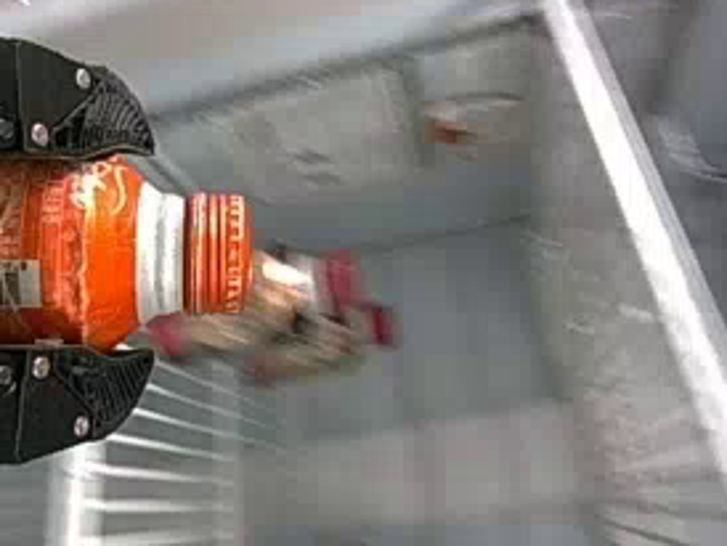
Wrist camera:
Prompt: The orange cap at pixel [221, 239] — how wide is it in reality?
a. 3 centimetres b. 2 centimetres c. 6 centimetres d. 4 centimetres
Response: b

Prompt: Measure longest side of the orange cap at pixel [221, 239]. Give it in centimeters. No need to be exact.
Response: 3 centimetres

Prompt: Tell me the distance from the viewpoint to the bottle at pixel [22, 253].
a. 65 centimetres b. 30 centimetres c. 141 centimetres d. 14 centimetres
Response: d

